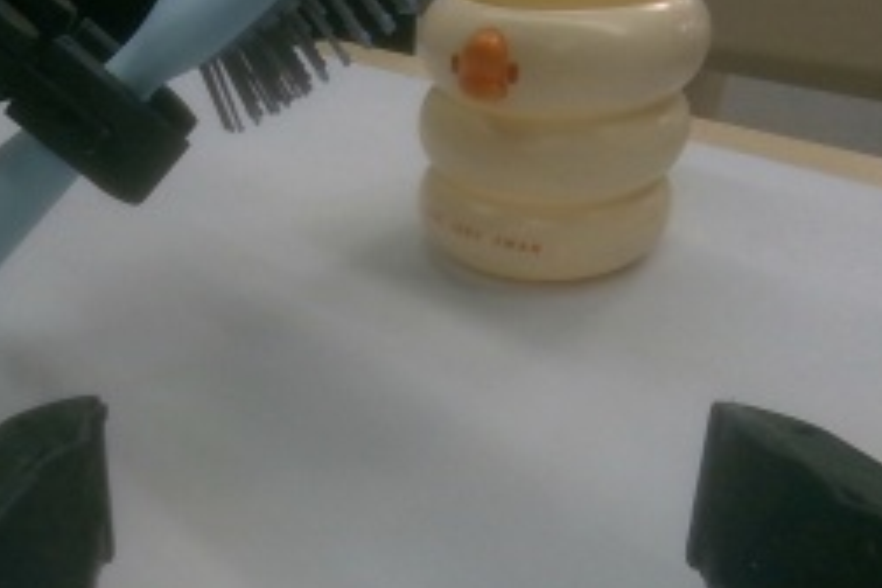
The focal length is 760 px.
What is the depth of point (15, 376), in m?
0.275
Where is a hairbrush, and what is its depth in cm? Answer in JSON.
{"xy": [243, 19], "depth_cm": 18.2}
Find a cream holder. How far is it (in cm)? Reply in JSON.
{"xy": [561, 47], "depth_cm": 24.7}
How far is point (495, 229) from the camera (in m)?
0.292
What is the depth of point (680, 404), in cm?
24.5
